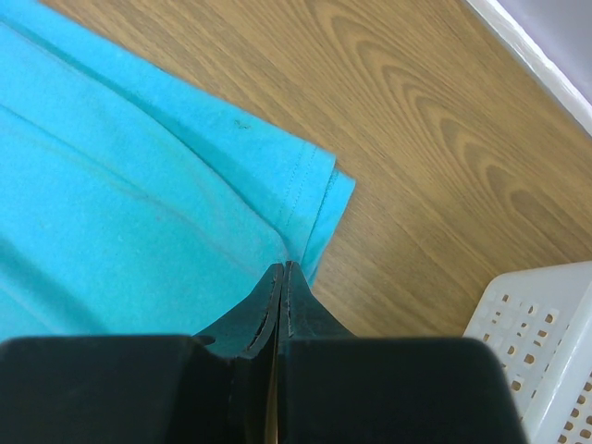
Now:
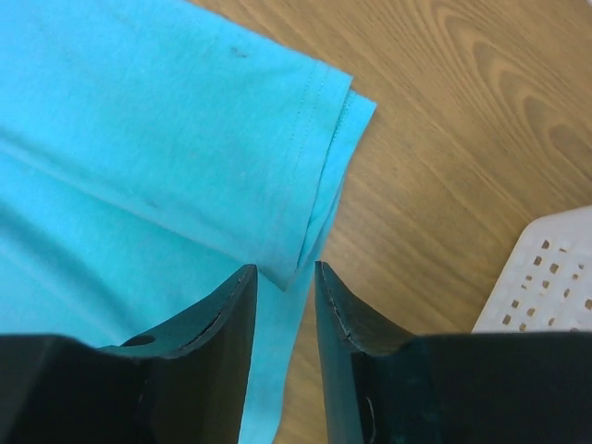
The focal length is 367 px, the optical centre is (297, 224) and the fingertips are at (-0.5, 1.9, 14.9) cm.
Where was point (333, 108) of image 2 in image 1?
[323, 173]
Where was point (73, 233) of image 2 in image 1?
[81, 281]
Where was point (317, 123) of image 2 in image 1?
[309, 185]
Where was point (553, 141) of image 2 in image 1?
[514, 204]
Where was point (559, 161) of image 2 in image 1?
[520, 221]
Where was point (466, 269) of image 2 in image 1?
[437, 318]
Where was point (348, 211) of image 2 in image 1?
[328, 265]
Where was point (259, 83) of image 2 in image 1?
[257, 150]
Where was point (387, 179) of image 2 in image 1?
[364, 237]
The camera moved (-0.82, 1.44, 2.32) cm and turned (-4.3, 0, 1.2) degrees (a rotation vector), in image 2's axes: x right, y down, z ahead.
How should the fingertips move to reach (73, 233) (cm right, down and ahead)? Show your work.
Match in image 1: (81, 281)
Lens distortion: small
With the camera's turn undone = (81, 281) rotated by (4.3, 0, -1.2) degrees = (84, 258)
Shift in y = 258 - 233 = 25 px
Pixels from centre = 258 - 224 = 34 px
Depth = (focal length · move down - pixels from centre · move ahead) / shift = (367 · 1.44 - 34 · 2.32) / 25 = (528.48 - 78.88) / 25 = 449.6 / 25 = 18.0 cm
Right of the camera = (x - centre x) · depth / focal length = (73 - 297) · 18.0 / 367 = -11.0 cm
Down from the camera = (y - centre y) · depth / focal length = (233 - 224) · 18.0 / 367 = 0.4 cm
Offset = (right, down, depth) - fingertips = (-11.0, 0.4, 18.0) - (-0.5, 1.9, 14.9) = (-10.5, -1.5, 3.1) cm
If I closed now, would that point be between the fingertips? no
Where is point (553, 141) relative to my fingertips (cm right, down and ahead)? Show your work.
Match in image 1: (514, 204)
Lens distortion: small
With the camera's turn undone = (514, 204) rotated by (4.3, 0, -1.2) degrees = (515, 172)
Shift in x = 515 - 553 = -38 px
Pixels from centre = 515 - 297 = 218 px
Depth = (focal length · move right - pixels from centre · move ahead) / shift = (367 · (-0.82) - 218 · 2.32) / (-38) = (-300.94 - 505.76) / (-38) = -806.7 / (-38) = 21.2 cm
Right of the camera ≈ 15.0 cm
Down from the camera ≈ -4.9 cm
Offset = (right, down, depth) - fingertips = (15.0, -4.9, 21.2) - (-0.5, 1.9, 14.9) = (15.5, -6.8, 6.3) cm
If I closed now, would that point be between the fingertips? no
